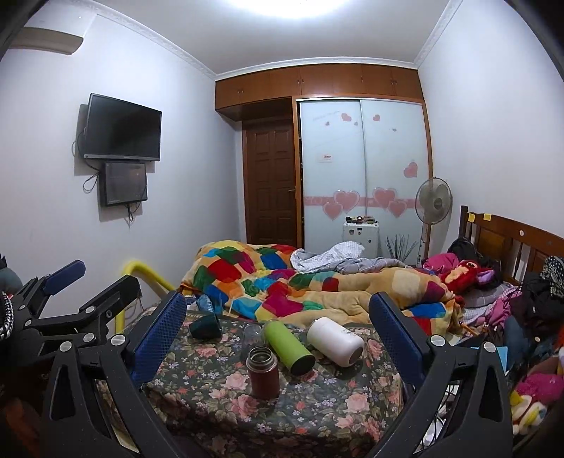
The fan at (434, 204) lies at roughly 1.507 m from the camera.
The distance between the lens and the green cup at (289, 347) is 0.453 m.
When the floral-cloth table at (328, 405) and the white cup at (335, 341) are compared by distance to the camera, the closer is the floral-cloth table.
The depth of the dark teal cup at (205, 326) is 0.550 m.
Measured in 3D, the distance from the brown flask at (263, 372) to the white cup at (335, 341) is 0.187 m.
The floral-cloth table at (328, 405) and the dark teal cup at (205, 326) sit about 0.385 m from each other.
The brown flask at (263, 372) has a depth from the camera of 0.333 m.
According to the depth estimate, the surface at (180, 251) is 1.939 m from the camera.
